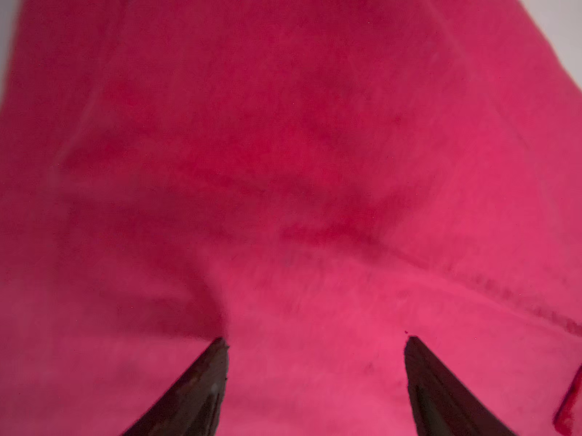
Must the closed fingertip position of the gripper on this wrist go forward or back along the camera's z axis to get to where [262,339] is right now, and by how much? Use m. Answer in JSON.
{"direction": "forward", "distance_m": 0.020}

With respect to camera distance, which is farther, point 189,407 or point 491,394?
point 491,394

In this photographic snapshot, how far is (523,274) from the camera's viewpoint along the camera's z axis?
160 mm

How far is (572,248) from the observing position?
0.171 m

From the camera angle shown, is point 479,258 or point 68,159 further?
point 479,258

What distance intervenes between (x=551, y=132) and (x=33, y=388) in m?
0.272

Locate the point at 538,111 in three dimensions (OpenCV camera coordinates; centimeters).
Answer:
(14.3, -5.7, 12.6)

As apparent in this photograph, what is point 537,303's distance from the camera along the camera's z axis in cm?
17.6

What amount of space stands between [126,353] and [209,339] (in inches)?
1.14

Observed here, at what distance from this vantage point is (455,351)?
15.9 centimetres

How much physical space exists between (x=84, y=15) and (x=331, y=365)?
161mm

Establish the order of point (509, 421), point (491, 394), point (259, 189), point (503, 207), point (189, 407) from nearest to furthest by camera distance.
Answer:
1. point (189, 407)
2. point (259, 189)
3. point (503, 207)
4. point (491, 394)
5. point (509, 421)

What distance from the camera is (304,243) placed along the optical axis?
10.8 cm

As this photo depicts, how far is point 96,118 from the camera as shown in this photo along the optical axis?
0.260ft

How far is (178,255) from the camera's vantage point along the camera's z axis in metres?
0.096

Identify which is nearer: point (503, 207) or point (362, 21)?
point (362, 21)

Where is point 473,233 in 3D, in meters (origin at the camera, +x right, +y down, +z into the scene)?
(0.109, 0.009, 0.135)

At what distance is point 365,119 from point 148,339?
120 millimetres

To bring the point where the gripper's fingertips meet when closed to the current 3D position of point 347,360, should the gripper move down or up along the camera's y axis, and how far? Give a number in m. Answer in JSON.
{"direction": "down", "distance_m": 0.024}

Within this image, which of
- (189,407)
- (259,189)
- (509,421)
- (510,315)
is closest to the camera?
(189,407)

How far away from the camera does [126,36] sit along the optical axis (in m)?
0.076

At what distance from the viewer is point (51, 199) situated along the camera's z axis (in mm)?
82

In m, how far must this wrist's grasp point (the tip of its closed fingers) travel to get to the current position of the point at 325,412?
0.071

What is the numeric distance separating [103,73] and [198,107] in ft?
0.084

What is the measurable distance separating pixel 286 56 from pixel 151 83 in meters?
0.045

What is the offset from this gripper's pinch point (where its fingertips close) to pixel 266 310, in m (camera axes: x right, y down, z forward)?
(-0.019, -0.011, 0.017)

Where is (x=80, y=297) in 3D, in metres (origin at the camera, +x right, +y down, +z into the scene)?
(-0.071, 0.025, 0.092)
